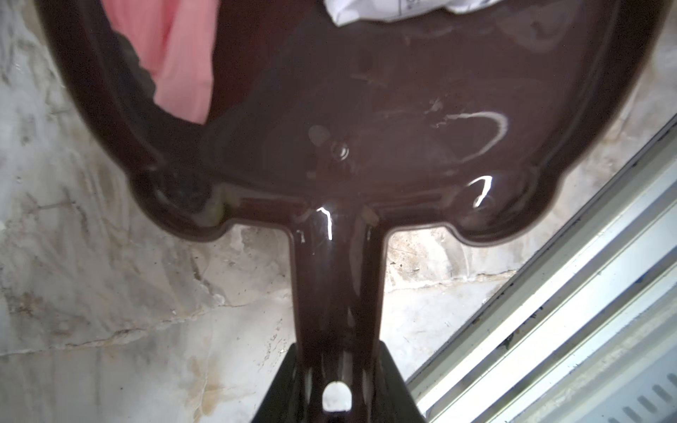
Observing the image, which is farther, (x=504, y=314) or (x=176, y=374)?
(x=176, y=374)

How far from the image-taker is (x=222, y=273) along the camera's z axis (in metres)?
0.159

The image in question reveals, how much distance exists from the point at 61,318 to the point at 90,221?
79 millimetres

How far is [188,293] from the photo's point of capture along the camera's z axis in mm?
164

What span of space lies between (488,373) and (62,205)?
1.006 ft

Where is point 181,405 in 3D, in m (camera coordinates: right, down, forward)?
(-0.120, 0.132, 0.184)

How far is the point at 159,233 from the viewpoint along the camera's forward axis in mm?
157

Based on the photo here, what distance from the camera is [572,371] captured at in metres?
0.158

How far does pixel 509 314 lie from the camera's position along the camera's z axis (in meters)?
0.155

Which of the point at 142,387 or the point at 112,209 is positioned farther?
the point at 142,387

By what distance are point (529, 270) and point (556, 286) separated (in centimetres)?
1.9

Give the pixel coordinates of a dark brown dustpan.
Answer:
(366,109)

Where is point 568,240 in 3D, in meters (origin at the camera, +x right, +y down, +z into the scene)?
(0.143, 0.009, 0.144)

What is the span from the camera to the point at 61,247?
16.3cm

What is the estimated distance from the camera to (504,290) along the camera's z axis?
15.4 centimetres

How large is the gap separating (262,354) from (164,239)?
3.93 inches

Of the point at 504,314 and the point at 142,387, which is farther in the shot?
the point at 142,387

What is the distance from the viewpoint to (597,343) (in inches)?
6.06
